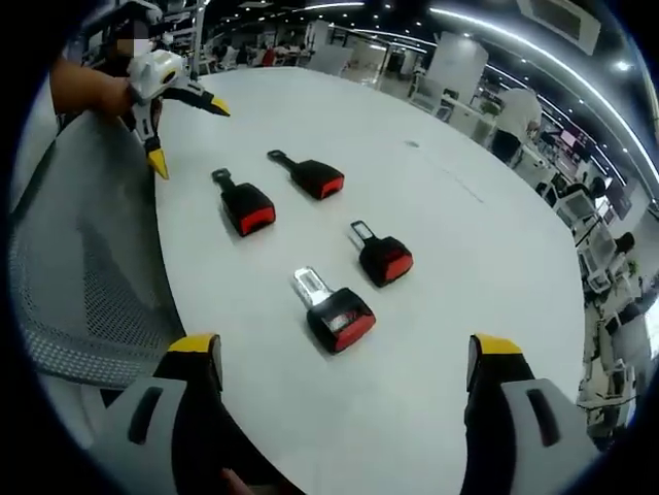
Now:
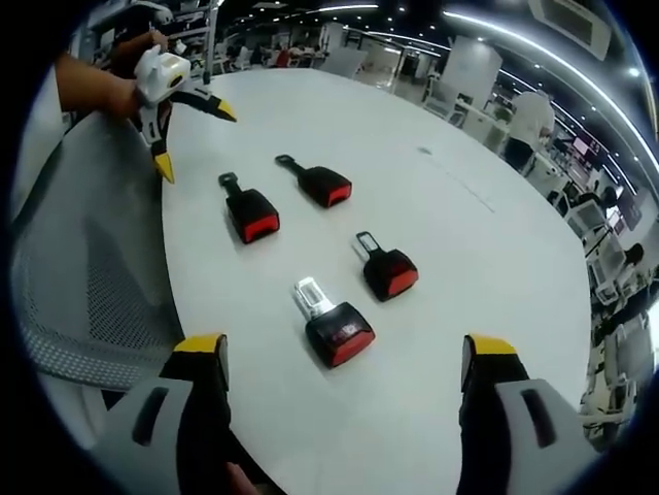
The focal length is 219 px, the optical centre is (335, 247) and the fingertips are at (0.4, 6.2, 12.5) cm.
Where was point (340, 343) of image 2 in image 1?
[342, 328]
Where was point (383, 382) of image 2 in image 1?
[385, 366]
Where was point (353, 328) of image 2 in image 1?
[354, 313]
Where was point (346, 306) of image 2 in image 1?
[346, 292]
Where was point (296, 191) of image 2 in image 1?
[289, 184]
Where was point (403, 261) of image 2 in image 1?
[397, 248]
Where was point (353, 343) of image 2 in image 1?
[355, 328]
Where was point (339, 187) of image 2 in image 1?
[331, 179]
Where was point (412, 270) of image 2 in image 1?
[407, 256]
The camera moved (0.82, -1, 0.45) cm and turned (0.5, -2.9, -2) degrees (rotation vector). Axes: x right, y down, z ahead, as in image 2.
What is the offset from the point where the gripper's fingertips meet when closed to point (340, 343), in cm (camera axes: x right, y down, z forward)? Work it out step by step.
Match in image 1: (342, 328)
Lens distortion: too large to triangulate
Depth ≈ 17.0 cm
Right of the camera ≈ 0.4 cm
Down from the camera ≈ 7.9 cm
From the fingertips = (right, down, depth) - fingertips = (0.4, 7.9, 17.0) - (0.4, 6.2, 12.5) = (0.0, 1.7, 4.5) cm
Is that point where the fingertips would close? no
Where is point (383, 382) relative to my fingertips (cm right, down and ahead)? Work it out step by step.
Match in image 1: (385, 366)
Lens distortion: too large to triangulate
Depth ≈ 17.6 cm
Right of the camera ≈ 4.5 cm
Down from the camera ≈ 12.7 cm
From the fingertips = (right, down, depth) - fingertips = (4.5, 12.7, 17.6) - (0.4, 6.2, 12.5) = (4.1, 6.5, 5.1) cm
Is that point where the fingertips would close? no
